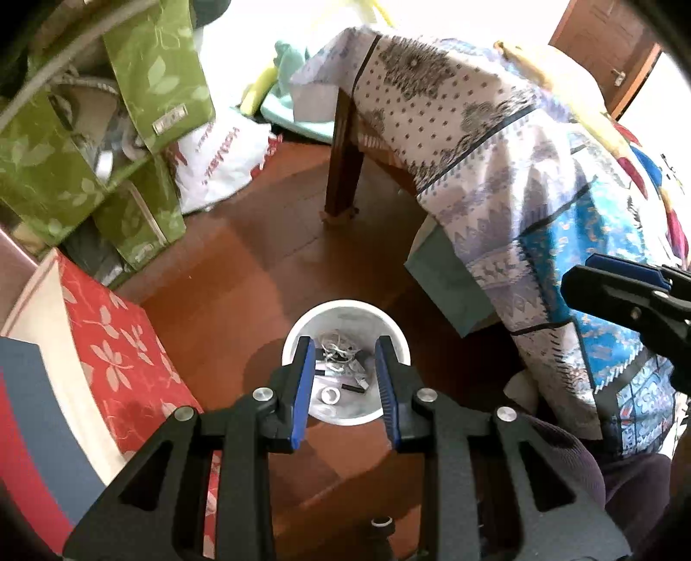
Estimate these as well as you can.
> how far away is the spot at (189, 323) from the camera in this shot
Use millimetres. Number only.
534
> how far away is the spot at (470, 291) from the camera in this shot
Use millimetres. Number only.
528
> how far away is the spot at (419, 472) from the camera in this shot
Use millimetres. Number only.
474
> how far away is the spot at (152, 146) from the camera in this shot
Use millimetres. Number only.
293
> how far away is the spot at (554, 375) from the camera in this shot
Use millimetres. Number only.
260
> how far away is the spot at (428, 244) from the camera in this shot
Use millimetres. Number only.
563
